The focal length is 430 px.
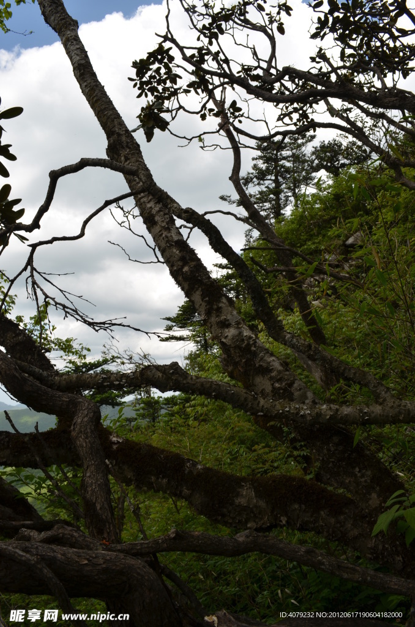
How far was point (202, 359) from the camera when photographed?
1068cm

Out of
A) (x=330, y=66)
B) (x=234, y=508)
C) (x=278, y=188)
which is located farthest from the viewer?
(x=278, y=188)

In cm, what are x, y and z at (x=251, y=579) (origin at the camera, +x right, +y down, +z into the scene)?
(40, 242, 388)

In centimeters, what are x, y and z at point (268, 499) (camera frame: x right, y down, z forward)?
(41, 125, 287)

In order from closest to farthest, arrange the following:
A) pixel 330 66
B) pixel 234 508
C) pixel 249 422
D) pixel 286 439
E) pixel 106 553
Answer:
pixel 106 553 < pixel 234 508 < pixel 286 439 < pixel 330 66 < pixel 249 422

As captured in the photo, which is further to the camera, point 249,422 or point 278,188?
point 278,188

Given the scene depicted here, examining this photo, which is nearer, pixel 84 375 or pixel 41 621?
pixel 84 375

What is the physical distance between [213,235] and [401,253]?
1.59 m

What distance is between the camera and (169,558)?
4258 millimetres

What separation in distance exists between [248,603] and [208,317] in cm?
250

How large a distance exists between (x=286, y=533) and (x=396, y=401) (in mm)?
2577

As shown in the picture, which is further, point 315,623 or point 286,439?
point 286,439

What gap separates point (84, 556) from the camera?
1.95 meters

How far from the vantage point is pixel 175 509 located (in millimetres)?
4832

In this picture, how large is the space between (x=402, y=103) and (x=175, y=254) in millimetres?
2188

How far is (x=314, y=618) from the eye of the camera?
242cm

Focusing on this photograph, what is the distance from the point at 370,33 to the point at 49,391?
5.13 metres

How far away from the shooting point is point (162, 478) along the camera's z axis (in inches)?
120

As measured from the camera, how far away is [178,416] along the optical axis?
698 cm

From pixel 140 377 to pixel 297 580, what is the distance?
228cm

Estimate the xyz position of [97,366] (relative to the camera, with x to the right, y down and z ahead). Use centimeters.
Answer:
(-85, 41, 330)

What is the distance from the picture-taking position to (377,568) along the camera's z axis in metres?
3.64

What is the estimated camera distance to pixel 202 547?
2.30 m
